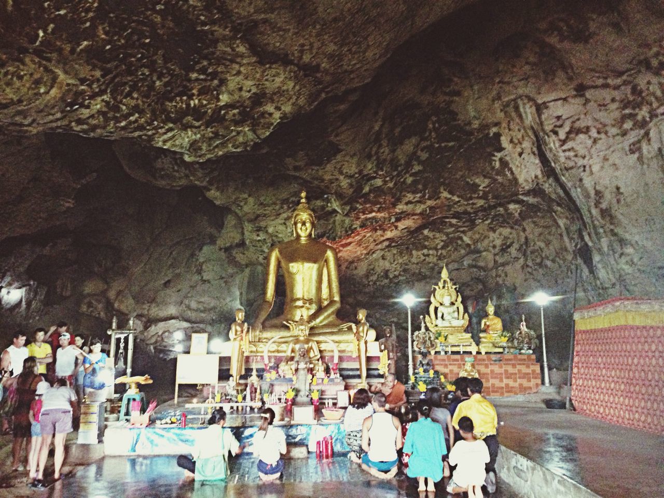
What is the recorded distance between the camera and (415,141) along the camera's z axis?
9.62 metres

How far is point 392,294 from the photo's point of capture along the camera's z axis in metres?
13.0

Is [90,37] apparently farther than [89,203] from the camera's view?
No

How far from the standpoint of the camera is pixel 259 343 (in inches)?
338

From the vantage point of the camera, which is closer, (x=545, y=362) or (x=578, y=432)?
(x=578, y=432)

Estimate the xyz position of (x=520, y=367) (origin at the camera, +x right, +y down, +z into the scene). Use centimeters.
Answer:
(353, 221, 928)

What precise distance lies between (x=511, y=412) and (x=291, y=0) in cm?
638

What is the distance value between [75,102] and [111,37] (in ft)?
3.31

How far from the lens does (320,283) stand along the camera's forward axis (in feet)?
33.8

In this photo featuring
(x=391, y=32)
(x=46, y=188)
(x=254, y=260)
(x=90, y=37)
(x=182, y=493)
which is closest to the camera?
(x=182, y=493)

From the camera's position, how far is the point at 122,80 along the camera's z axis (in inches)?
237

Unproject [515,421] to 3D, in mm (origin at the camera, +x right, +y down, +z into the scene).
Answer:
(2369, 2228, 6391)

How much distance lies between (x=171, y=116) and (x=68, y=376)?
3.61 m

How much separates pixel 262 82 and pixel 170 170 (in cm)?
356

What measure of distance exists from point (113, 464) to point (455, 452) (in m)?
3.68

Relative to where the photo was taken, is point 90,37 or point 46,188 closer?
point 90,37

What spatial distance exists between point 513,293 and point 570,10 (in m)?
6.34

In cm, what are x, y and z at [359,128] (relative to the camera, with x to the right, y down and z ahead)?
(51, -224, 920)

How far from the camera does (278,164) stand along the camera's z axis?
9859 mm

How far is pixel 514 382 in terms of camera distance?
9.25 metres

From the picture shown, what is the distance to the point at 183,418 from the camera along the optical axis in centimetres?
602

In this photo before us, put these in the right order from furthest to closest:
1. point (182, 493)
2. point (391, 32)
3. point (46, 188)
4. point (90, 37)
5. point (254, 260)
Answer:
point (254, 260) → point (46, 188) → point (391, 32) → point (90, 37) → point (182, 493)

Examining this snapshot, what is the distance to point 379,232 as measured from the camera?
1128cm
